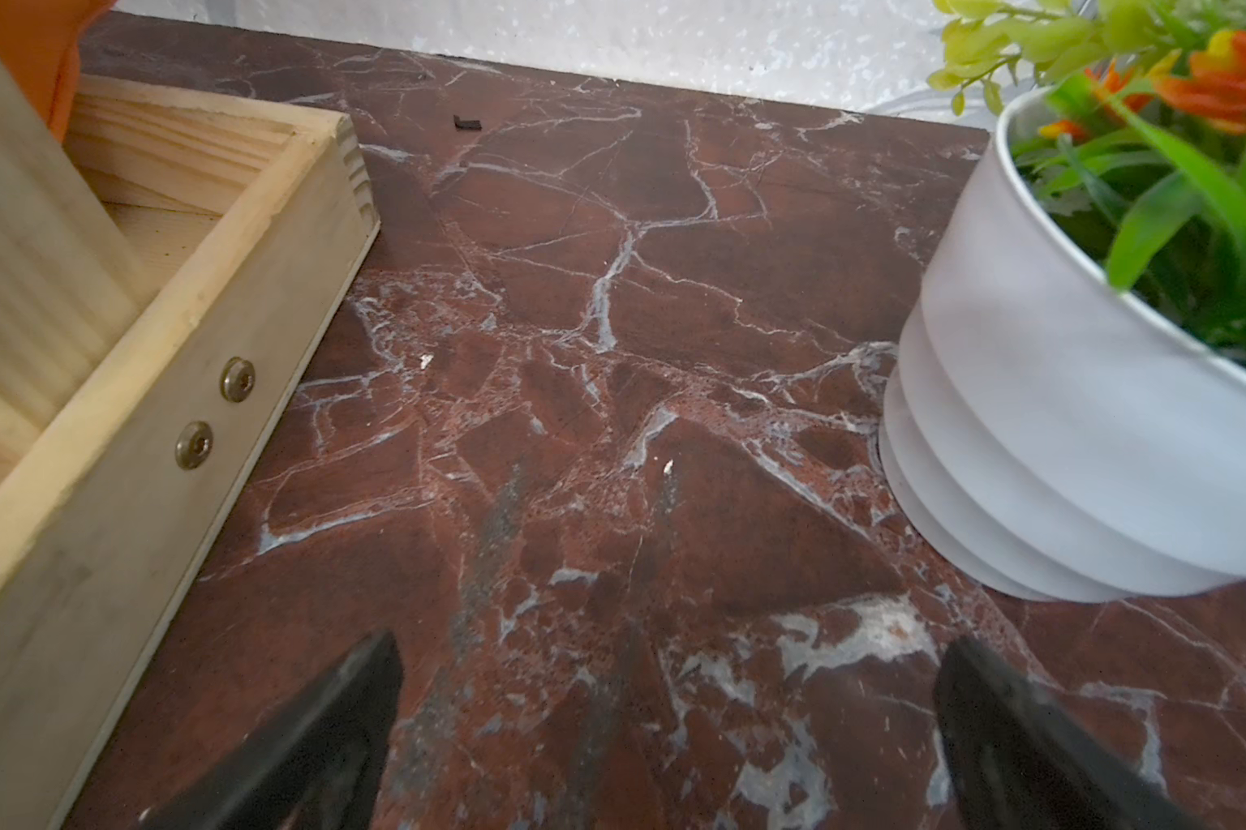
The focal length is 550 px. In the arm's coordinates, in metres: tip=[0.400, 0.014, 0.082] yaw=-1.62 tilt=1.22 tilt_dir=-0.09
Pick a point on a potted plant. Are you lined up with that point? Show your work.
Potted plant: pixel (1171, 412)
Where the gripper would land if lowered straight down: (636, 742)
Offset right in the picture ~ 0.094 m
Offset up in the picture ~ 0.036 m
Picture right, in the arm's axes = (cos(yaw), sin(yaw)) = (cos(-1.62), sin(-1.62)) = (-0.049, -0.999)
Picture up, in the arm's axes = (-sin(yaw), cos(yaw)) = (0.999, -0.049)
Move = offset right * picture right + offset up * picture up = 0.094 * (-0.049, -0.999) + 0.036 * (0.999, -0.049) = (0.031, -0.096) m
Goal = tip + move = (0.400, 0.014) + (0.031, -0.096) = (0.431, -0.082) m
Distance to move = sqrt(0.031**2 + (-0.096)**2) = 0.101 m
Lined up (within 0.02 m)? 0.101 >= 0.02, so no
